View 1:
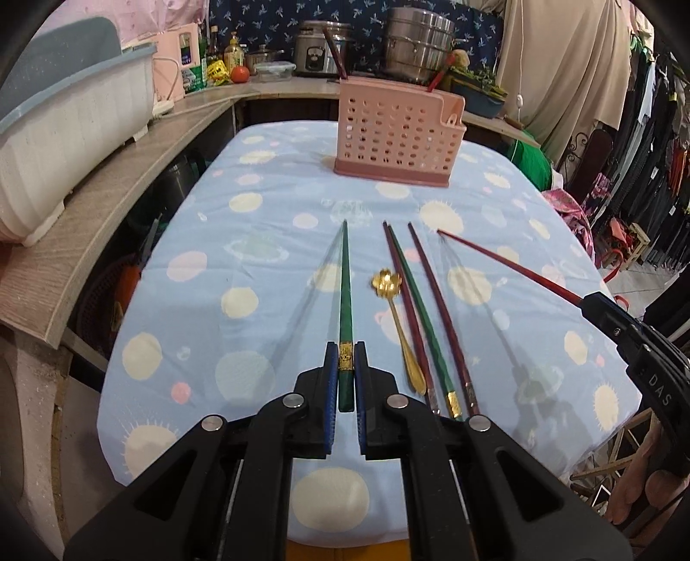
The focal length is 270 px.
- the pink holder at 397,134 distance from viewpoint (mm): 323
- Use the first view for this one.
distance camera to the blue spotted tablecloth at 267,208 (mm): 315
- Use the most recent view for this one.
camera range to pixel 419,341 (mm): 216
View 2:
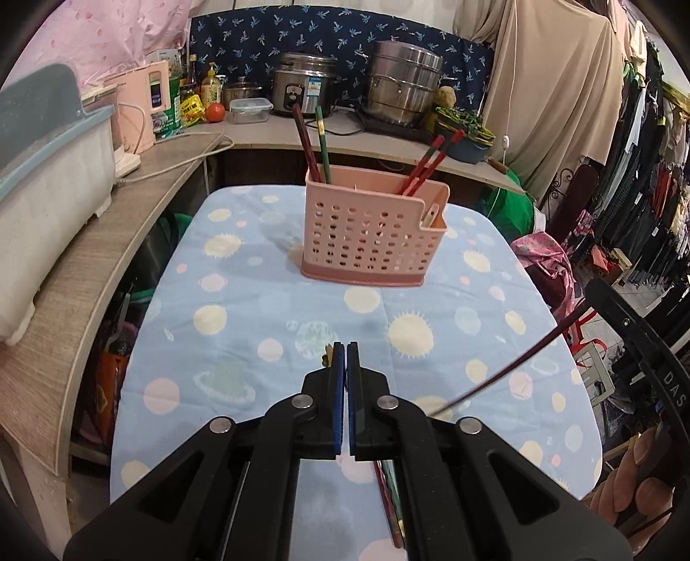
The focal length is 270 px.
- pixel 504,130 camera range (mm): 960
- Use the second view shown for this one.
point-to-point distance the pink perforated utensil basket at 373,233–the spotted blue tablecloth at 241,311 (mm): 192
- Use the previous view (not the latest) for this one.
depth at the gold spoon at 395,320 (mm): 232
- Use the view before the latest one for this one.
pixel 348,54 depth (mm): 790
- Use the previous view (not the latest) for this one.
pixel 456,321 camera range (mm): 235
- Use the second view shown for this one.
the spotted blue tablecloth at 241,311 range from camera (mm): 319
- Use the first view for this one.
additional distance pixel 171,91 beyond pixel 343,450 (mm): 279
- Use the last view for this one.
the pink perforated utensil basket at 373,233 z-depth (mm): 321
